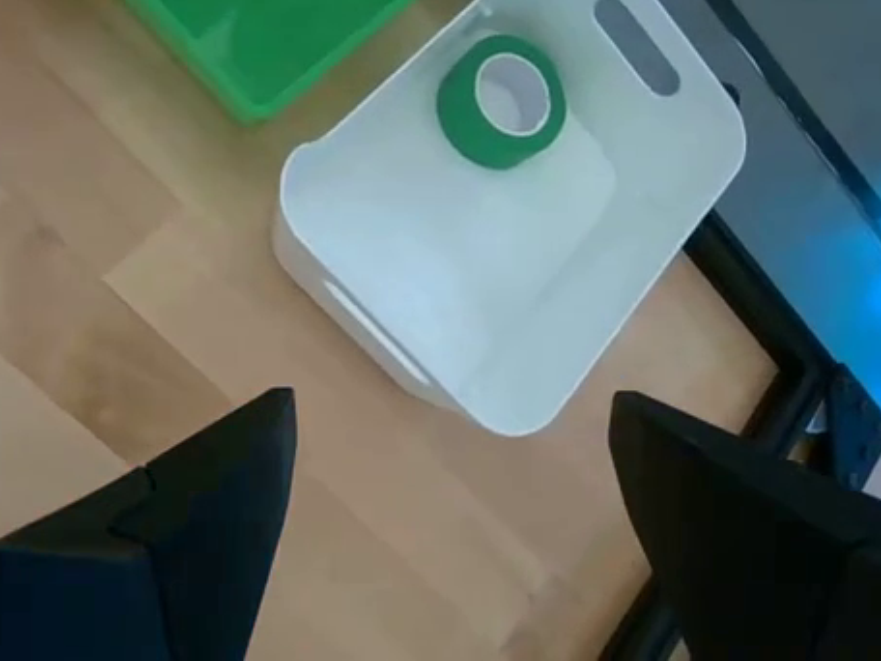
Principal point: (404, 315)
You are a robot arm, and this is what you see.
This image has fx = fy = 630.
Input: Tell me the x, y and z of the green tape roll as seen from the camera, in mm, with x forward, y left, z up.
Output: (315, -51, 111)
